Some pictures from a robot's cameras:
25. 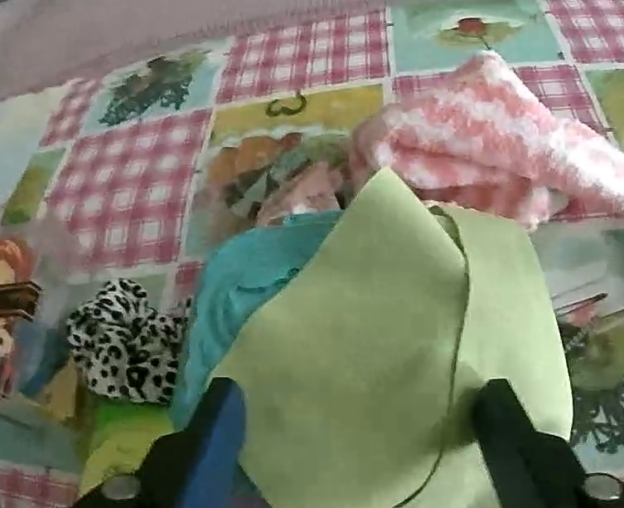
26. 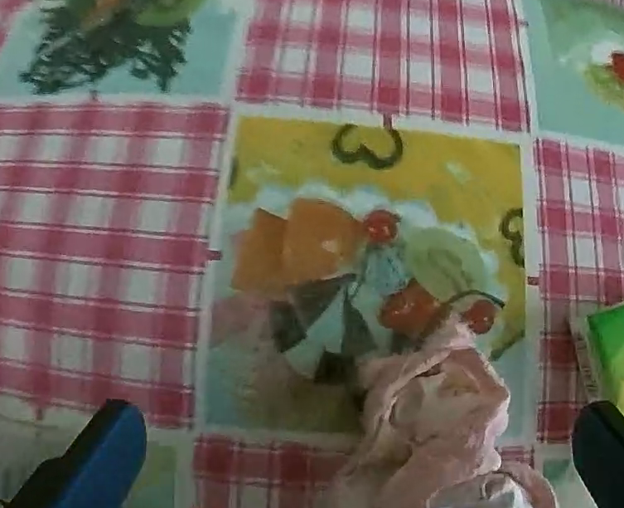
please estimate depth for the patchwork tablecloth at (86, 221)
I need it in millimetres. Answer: 177 mm, roughly.
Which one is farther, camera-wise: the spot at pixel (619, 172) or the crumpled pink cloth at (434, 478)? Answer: It's the spot at pixel (619, 172).
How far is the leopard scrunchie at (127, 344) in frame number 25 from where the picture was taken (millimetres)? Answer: That's 209 mm.
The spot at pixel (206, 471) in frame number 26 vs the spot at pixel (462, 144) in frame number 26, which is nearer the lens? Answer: The spot at pixel (206, 471) in frame number 26, I think.
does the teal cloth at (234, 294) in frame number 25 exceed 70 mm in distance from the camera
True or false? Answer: true
